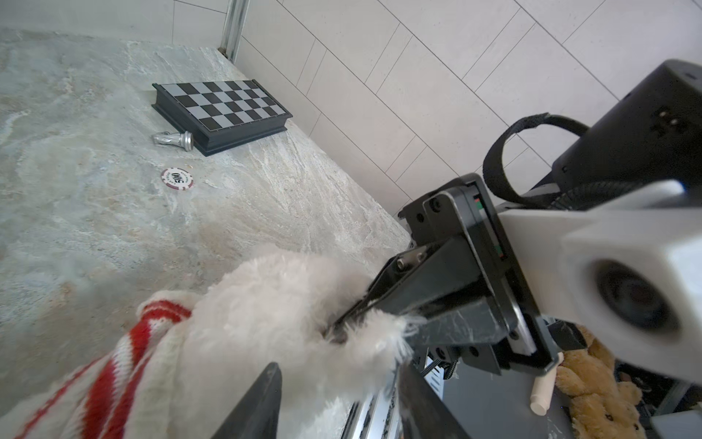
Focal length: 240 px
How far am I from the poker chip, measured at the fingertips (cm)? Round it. The fingertips are 39 cm from the poker chip.
